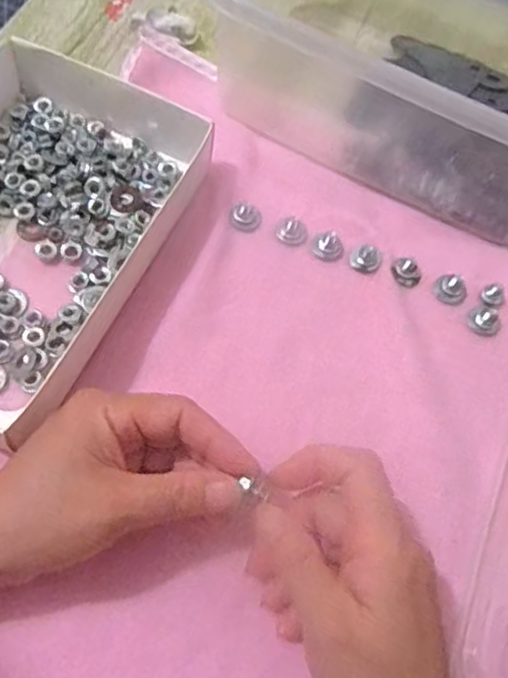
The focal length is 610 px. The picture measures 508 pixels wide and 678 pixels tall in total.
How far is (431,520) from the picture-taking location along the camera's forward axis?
297mm

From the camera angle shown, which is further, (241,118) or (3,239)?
(241,118)

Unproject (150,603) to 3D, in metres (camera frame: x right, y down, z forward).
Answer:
(-0.047, 0.119, 0.267)

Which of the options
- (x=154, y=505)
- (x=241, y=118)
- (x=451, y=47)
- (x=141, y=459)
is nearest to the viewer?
(x=154, y=505)

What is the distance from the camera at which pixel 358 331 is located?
33.7cm

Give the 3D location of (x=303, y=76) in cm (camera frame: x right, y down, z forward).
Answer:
(3.2, -17.3, 41.0)

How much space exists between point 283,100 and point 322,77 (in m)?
0.031

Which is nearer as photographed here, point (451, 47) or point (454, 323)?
point (454, 323)

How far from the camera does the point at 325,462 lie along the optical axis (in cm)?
25.0

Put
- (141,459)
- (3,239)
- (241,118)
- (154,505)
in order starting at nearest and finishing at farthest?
(154,505)
(141,459)
(3,239)
(241,118)

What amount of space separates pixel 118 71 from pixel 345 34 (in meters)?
0.163

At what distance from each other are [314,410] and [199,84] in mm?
229

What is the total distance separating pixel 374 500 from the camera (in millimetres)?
236

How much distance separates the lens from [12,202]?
346 millimetres

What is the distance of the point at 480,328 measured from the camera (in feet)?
1.127

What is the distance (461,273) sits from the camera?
359 mm

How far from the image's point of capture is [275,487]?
250 millimetres

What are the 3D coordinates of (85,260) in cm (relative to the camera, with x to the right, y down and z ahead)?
(-9.4, -4.3, 33.4)

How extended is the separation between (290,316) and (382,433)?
0.263 feet

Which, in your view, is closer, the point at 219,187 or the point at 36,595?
the point at 36,595

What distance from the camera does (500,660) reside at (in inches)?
10.62

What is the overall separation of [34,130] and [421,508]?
0.307m

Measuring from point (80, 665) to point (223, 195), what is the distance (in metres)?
0.255
